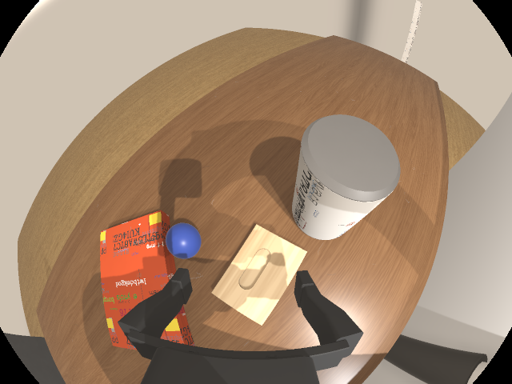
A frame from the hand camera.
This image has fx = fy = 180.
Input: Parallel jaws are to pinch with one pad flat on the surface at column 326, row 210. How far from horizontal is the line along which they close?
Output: About 0 deg.
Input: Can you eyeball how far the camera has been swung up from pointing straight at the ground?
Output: About 28 deg.
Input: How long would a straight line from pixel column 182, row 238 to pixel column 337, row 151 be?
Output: About 154mm.
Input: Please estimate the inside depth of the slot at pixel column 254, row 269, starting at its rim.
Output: About 4mm.
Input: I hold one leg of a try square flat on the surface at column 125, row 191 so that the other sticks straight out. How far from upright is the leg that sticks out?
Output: About 0 deg.
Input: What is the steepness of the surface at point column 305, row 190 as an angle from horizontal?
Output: About 90 deg.
